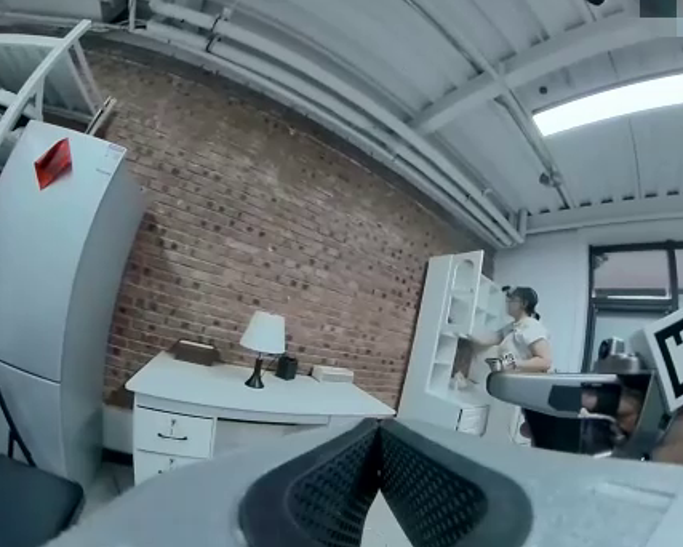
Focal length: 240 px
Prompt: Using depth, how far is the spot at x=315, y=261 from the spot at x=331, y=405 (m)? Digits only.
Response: 0.96

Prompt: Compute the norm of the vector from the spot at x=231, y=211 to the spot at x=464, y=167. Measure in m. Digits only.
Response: 2.15

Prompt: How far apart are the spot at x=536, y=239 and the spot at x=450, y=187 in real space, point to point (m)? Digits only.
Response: 1.51

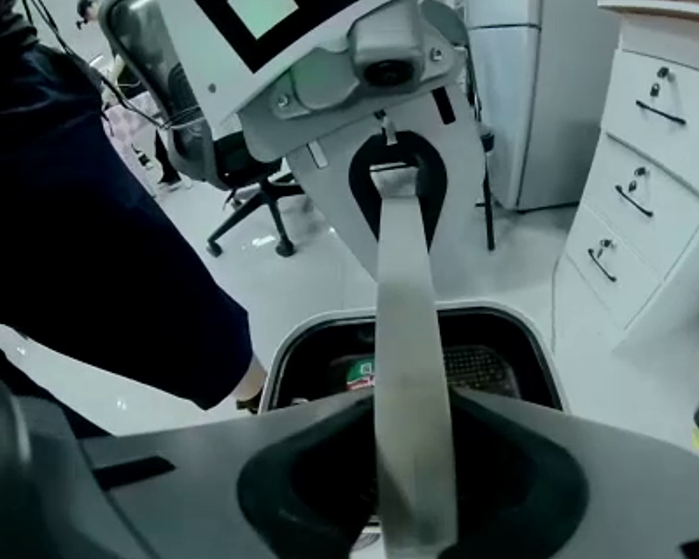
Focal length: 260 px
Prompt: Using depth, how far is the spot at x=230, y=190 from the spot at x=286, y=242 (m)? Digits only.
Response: 0.29

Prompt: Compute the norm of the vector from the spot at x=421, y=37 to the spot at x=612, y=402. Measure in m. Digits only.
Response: 0.78

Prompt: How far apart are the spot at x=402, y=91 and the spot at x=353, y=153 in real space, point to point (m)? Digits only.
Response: 0.04

